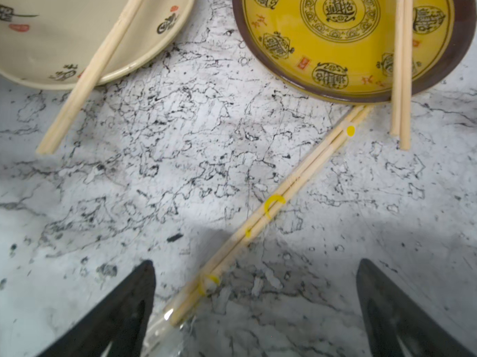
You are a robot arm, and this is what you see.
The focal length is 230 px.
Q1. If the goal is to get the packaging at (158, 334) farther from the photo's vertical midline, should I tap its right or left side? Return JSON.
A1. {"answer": "right"}

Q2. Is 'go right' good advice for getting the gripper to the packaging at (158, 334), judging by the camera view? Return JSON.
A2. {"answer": "no"}

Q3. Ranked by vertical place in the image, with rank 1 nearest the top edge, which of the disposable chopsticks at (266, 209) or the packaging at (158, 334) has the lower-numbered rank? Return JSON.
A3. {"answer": "the disposable chopsticks"}

